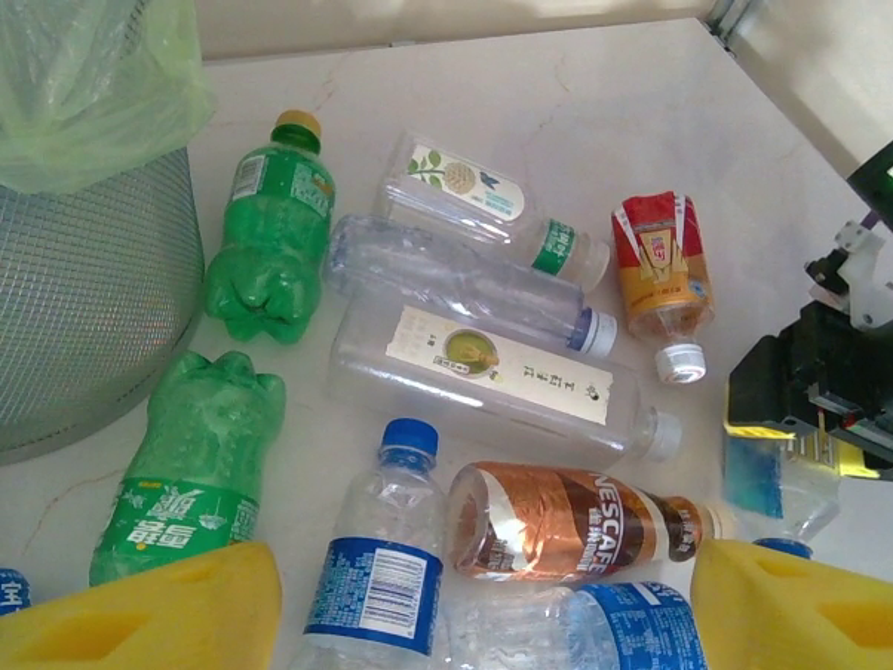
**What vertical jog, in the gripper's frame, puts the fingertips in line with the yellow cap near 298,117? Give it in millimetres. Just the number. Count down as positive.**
-47

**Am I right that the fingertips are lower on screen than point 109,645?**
no

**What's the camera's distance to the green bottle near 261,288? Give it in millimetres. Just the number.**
307

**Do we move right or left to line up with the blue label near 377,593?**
left

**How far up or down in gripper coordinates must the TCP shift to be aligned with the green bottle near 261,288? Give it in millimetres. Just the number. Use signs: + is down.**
29

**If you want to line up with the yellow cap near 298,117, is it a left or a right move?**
left

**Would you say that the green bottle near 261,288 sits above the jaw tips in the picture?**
yes

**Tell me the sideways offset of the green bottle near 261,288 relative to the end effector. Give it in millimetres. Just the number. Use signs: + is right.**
-116

